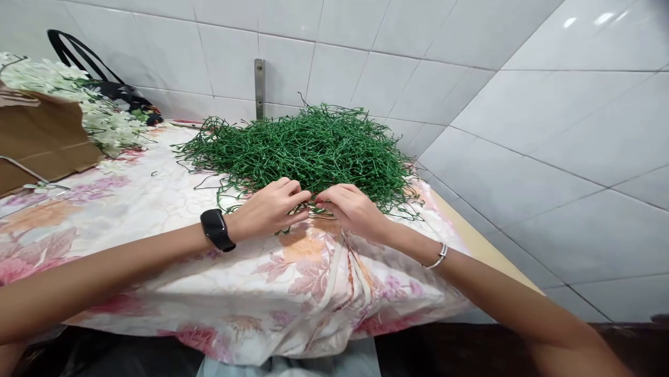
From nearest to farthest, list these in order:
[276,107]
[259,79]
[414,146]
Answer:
[259,79] < [276,107] < [414,146]

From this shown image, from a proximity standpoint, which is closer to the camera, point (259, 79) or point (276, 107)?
point (259, 79)

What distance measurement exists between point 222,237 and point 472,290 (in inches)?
11.50

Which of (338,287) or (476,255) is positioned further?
(476,255)

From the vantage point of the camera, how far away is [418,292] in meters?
0.243

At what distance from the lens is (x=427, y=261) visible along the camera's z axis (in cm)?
23.2

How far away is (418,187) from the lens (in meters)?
0.459

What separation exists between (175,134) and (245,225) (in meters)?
0.531

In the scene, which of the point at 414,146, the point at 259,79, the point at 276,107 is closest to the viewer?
the point at 259,79

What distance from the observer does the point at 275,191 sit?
0.666ft

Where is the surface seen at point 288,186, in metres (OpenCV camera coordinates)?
(-0.062, -0.003, 0.218)

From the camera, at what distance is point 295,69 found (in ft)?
1.541

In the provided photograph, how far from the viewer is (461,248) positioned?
12.78 inches

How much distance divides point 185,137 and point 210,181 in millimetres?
301

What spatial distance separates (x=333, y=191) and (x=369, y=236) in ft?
0.290

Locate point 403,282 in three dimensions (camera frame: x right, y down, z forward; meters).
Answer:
(0.087, 0.164, 0.244)

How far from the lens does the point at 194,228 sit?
171mm

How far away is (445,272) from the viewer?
0.741ft

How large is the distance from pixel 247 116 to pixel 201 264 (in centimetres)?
59.2

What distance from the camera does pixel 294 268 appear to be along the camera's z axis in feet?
0.690

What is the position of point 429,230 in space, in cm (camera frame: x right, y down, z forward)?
(16.7, 10.1, 34.7)

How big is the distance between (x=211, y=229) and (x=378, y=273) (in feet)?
0.729

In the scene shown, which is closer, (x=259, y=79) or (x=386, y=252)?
(x=386, y=252)
